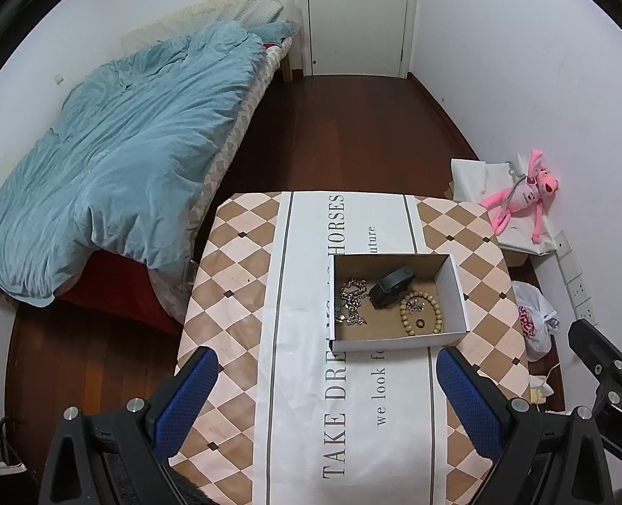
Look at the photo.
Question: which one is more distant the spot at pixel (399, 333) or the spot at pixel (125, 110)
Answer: spot at pixel (125, 110)

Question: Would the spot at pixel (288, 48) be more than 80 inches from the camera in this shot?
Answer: nope

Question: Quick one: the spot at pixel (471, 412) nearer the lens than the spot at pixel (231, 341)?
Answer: yep

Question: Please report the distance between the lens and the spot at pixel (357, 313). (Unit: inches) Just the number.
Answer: 15.1

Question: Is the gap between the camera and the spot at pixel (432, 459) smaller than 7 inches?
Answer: nope

